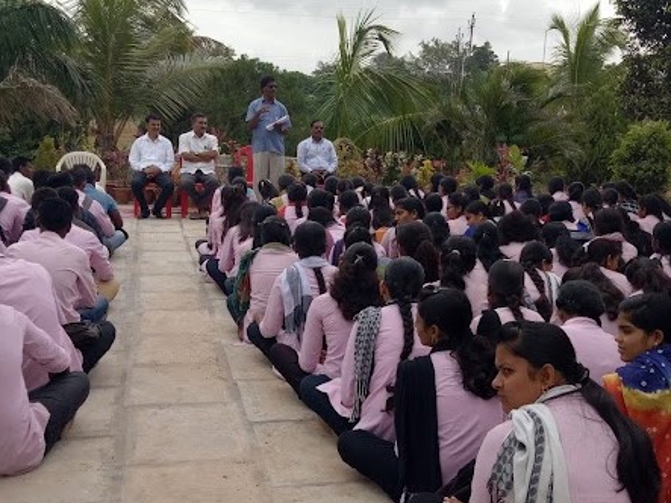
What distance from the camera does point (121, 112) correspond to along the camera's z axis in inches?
617

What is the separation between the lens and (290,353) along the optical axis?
17.6 feet

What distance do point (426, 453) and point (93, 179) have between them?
289 inches

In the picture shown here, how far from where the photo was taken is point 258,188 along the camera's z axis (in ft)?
37.3

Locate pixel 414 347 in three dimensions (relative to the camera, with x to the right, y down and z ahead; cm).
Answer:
(36, 43, 400)

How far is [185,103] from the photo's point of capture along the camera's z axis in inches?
656

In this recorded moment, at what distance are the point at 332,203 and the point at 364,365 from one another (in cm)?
430

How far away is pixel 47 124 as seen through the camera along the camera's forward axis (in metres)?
15.9

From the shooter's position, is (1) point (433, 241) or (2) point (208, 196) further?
(2) point (208, 196)

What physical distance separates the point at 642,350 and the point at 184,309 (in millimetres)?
5080

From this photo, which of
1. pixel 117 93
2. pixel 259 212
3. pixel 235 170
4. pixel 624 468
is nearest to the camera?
pixel 624 468

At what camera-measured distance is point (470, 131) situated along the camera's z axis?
49.6ft

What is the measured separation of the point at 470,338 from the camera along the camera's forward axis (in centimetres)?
347

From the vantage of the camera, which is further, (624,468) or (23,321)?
(23,321)

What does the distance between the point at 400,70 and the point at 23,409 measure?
1252 cm

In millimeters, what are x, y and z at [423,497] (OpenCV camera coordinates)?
(303, 849, 3048)

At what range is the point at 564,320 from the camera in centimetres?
391

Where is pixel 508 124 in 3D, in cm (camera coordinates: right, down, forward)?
(293, -214, 1500)

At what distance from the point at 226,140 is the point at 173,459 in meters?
16.9

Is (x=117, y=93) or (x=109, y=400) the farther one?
(x=117, y=93)

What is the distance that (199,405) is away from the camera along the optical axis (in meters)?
5.24

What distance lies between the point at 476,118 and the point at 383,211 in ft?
24.1

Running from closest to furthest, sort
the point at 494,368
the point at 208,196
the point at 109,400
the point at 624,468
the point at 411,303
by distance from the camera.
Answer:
the point at 624,468
the point at 494,368
the point at 411,303
the point at 109,400
the point at 208,196
